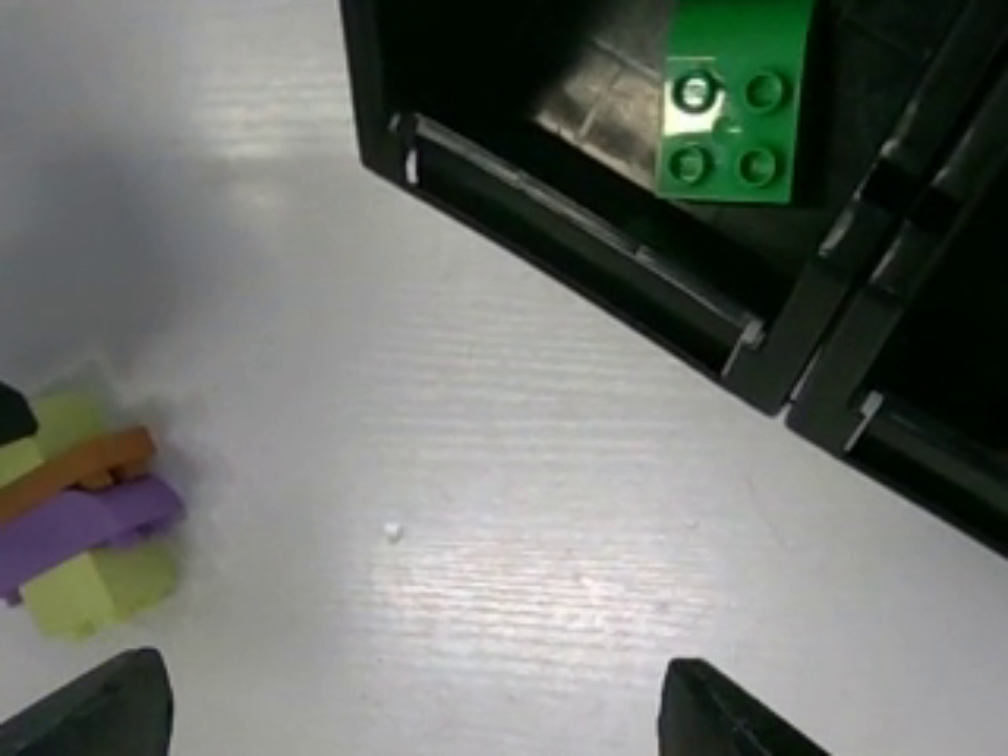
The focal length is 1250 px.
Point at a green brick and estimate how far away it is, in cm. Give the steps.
Location: (732, 45)
Edge pixels: (667, 91), (802, 101)
Apparent span = √((802 − 667)² + (101 − 91)²) = 135 px
Physical span ≈ 3.0 cm
Distance from the camera = focal length × physical span / apparent span = 1250 × 3.0 / 135 = 27.8 cm
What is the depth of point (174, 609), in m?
0.394
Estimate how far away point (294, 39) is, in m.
0.332
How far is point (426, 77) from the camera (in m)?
0.280
